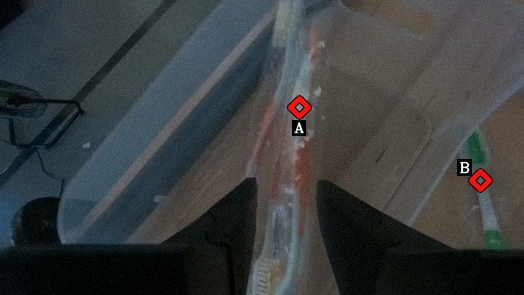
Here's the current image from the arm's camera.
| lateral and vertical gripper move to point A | Right 1.1 cm and up 2.6 cm |
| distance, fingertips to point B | 13.3 cm |
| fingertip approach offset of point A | 5.9 cm |
